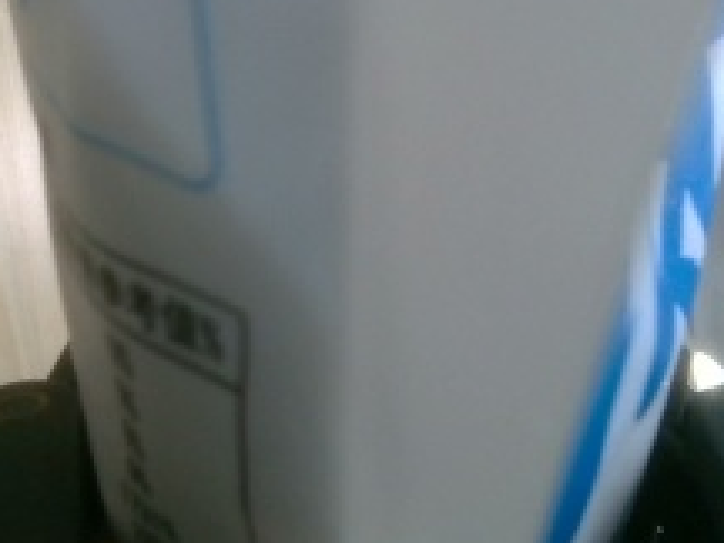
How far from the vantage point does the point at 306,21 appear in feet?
0.136

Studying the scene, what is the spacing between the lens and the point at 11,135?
20.3 cm

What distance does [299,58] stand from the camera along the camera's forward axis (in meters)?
0.042

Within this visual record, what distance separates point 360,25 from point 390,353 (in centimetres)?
2.1

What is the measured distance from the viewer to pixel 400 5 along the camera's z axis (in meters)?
0.041

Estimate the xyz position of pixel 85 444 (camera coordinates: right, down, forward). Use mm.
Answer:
(-27, 17, 71)

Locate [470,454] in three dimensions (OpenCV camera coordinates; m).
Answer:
(0.008, 0.013, 0.055)

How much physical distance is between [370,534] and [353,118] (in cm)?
3.1

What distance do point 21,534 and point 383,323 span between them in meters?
0.035

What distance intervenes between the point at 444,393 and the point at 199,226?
2.0 centimetres

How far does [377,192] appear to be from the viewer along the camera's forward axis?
45 millimetres

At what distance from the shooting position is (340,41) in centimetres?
4.2

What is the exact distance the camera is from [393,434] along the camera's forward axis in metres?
0.052

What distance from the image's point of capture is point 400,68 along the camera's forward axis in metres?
0.043

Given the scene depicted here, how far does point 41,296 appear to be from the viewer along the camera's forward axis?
213mm

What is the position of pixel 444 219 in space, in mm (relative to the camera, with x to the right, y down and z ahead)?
(5, -3, 47)
